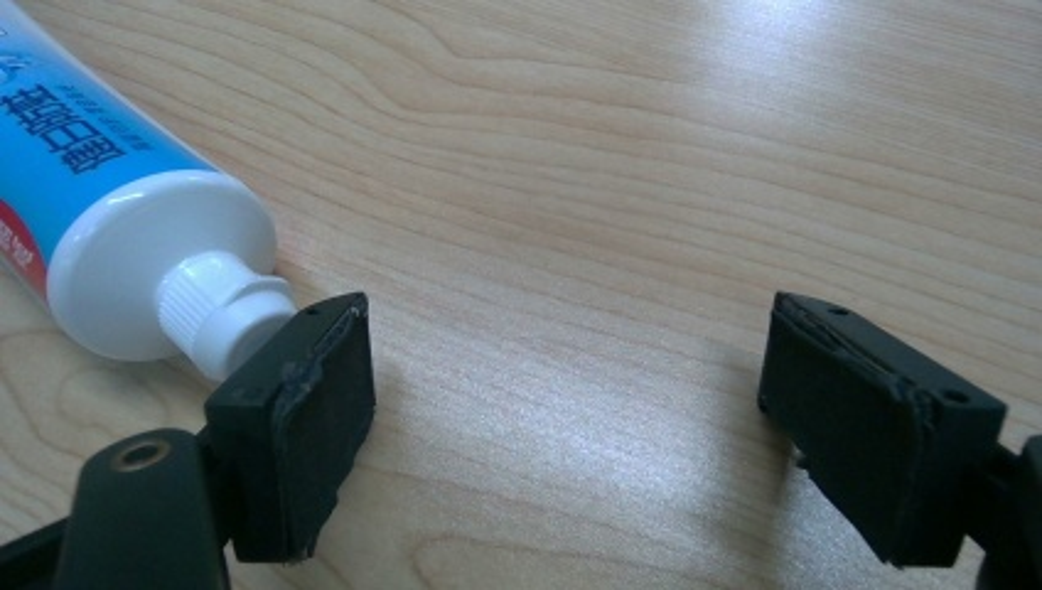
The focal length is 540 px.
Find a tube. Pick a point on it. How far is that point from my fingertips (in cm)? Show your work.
Where the fingertips would meet: at (562, 325), depth: about 11.2 cm
Tube: at (111, 210), depth: about 8.2 cm
Forward = object depth - fingertip depth = 8.2 - 11.2 = -3.0 cm
Right of the fingertips: about -7.2 cm
Down from the fingertips: about -2.0 cm
Distance = sqrt(forward^2 + right^2 + down^2) = sqrt((-3.0)^2 + (-7.2)^2 + (-2.0)^2) = 8.1 cm
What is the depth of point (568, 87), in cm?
14.8
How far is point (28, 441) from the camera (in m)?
0.102
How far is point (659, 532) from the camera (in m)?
0.094
